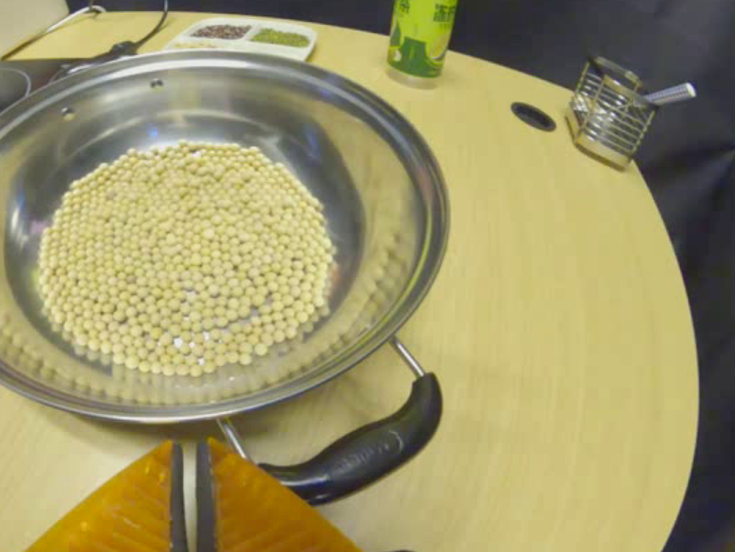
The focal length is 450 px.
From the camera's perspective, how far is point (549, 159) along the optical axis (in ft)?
1.362

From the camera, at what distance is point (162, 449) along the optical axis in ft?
0.407

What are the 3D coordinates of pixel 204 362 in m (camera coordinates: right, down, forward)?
(-0.076, 0.048, 0.198)

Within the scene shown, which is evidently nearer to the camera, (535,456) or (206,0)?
(535,456)

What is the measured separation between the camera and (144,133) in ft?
0.806

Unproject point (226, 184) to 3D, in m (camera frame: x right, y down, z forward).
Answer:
(-0.082, -0.063, 0.251)

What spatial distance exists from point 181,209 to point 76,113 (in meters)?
0.103

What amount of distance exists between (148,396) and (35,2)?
0.671 metres

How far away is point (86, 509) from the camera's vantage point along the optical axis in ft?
0.266

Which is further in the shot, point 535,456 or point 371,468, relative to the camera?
point 535,456

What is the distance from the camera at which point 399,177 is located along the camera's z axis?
227 mm

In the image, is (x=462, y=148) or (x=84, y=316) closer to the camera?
(x=84, y=316)

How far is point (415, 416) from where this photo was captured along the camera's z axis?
16.2cm

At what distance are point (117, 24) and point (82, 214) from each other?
20.01 inches

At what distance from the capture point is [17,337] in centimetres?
15.1

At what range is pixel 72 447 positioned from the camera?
16.5 cm

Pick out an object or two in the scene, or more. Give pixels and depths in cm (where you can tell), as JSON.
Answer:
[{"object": "green bottle", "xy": [424, 4], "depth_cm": 36.5}, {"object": "small divided dish", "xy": [248, 35], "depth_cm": 45.4}, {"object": "wire holder", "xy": [604, 112]}, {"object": "wooden table", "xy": [539, 323], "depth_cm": 28.1}]

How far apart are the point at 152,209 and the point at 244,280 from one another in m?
0.076
